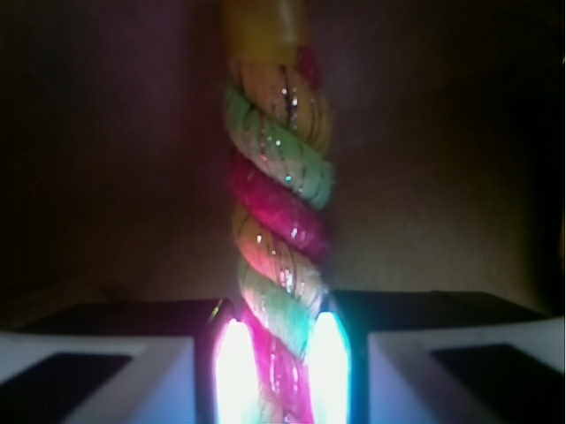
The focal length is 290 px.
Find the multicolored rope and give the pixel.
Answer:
(279, 203)

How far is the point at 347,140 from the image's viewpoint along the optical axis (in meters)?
0.08

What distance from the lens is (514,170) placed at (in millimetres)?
85

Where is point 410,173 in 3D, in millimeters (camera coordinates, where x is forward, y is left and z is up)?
(83, -41, 12)

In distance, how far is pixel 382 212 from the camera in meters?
0.08

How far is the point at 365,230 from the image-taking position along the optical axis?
0.269ft

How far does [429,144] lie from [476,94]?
0.02 metres

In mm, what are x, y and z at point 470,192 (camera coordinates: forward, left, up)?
(84, -60, 7)

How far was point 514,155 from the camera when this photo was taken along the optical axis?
0.276 ft

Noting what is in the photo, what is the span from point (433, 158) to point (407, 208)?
0.66 inches

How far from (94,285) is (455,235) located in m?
0.10

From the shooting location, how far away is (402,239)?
82mm

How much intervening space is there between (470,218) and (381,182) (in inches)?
1.19

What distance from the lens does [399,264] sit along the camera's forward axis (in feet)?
0.27

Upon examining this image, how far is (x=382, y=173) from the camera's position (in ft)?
0.27
